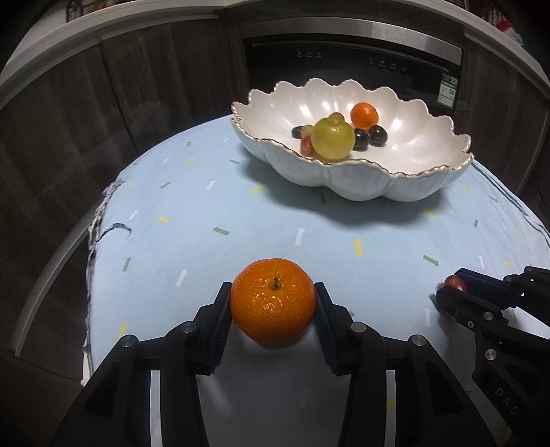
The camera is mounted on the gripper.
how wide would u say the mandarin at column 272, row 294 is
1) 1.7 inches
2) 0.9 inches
1
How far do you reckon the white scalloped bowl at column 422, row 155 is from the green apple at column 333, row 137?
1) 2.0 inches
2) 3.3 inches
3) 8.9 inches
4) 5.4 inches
4
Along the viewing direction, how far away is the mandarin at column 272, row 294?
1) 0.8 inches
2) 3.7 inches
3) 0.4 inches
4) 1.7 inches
2
